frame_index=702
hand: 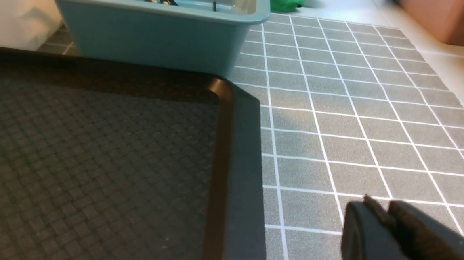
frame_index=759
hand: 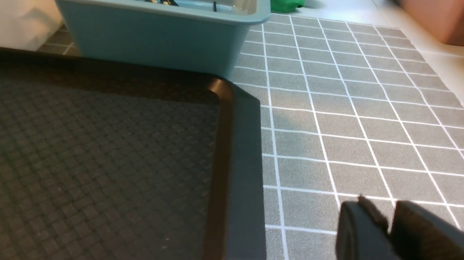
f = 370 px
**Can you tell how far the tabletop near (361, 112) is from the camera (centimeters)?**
~43.6 centimetres

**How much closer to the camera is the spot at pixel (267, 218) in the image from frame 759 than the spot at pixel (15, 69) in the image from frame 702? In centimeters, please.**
11.9 centimetres

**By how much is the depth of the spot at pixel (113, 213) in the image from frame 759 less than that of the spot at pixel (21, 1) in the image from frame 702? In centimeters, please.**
15.8 centimetres

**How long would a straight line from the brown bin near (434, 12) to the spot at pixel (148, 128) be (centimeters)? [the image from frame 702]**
~61.0 centimetres

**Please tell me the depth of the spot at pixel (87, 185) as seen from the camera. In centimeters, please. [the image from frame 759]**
~29.0 centimetres

